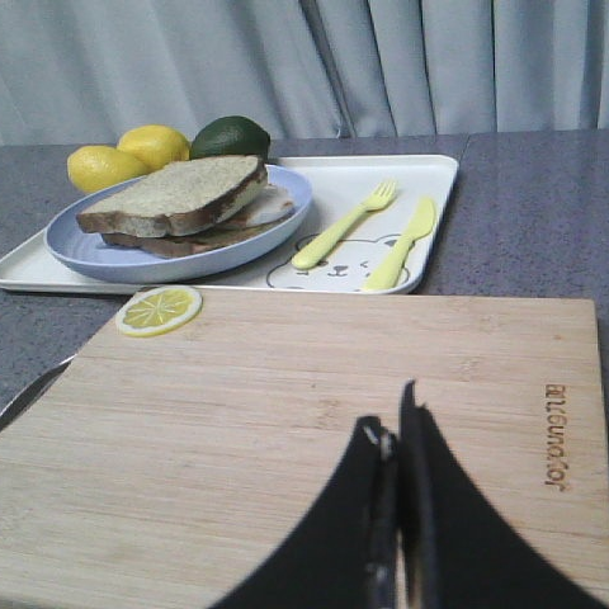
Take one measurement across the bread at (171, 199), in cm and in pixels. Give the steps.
Real size ≈ 15.3 cm
Endpoints: (83, 211), (263, 187)
Size in the image = √((263 − 83)² + (211 − 187)²) = 182 px
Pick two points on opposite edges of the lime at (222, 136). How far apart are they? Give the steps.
Real size ≈ 7.5 cm
Endpoints: (196, 136), (269, 137)
Size in the image = √((269 − 196)² + (137 − 136)²) = 73 px
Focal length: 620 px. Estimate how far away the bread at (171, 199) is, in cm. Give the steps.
Depth = focal length × real size ÷ size in the image = 620 × 15.3 ÷ 182 = 52.1 cm
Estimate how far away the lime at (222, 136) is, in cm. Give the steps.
Depth = focal length × real size ÷ size in the image = 620 × 7.5 ÷ 73 = 63.7 cm
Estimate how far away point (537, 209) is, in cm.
54.9
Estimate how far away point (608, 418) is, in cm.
33.4
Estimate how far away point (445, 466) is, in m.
0.09
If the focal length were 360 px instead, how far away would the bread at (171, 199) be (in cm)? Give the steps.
Depth = focal length × real size ÷ size in the image = 360 × 15.3 ÷ 182 = 30.3 cm
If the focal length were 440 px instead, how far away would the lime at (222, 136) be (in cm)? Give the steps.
Depth = focal length × real size ÷ size in the image = 440 × 7.5 ÷ 73 = 45.2 cm
